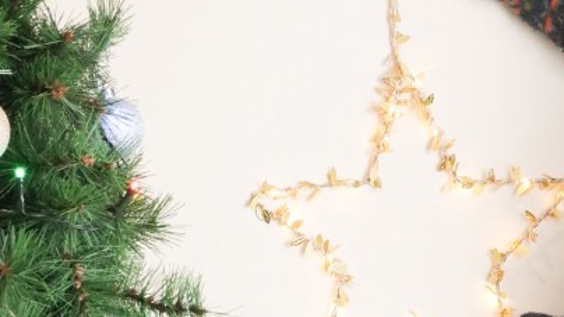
What distance is the blue bauble near (122, 124) from the camera at?
a: 8.07m
b: 2.34m
c: 4.35m
d: 1.26m
d

Which is closer to the camera if you compare the spot at pixel (62, 266) and the fairy light string near (450, 165)?
a: the spot at pixel (62, 266)
b: the fairy light string near (450, 165)
a

Is the spot at pixel (123, 131) nearer to the point the photo was taken from than the spot at pixel (466, 120)?
a: No
b: Yes
b

